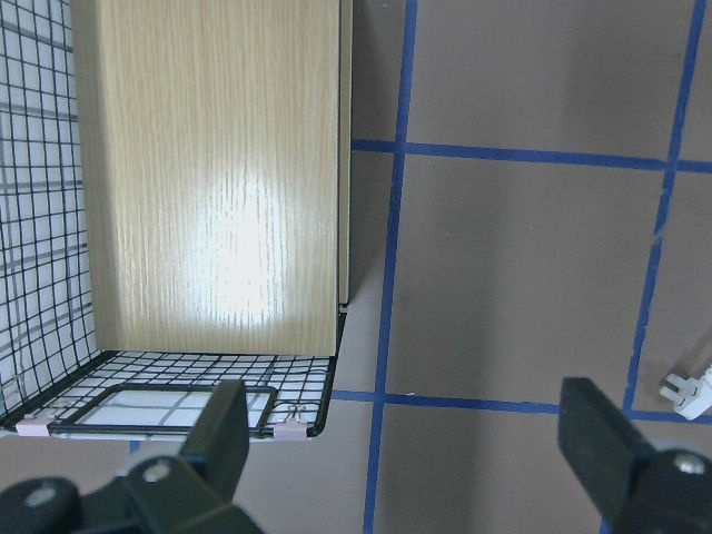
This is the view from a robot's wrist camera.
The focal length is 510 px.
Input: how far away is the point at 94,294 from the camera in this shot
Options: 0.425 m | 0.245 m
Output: 0.425 m
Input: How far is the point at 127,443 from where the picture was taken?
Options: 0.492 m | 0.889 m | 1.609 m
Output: 0.492 m
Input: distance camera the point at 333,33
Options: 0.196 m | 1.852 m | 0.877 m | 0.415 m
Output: 0.415 m
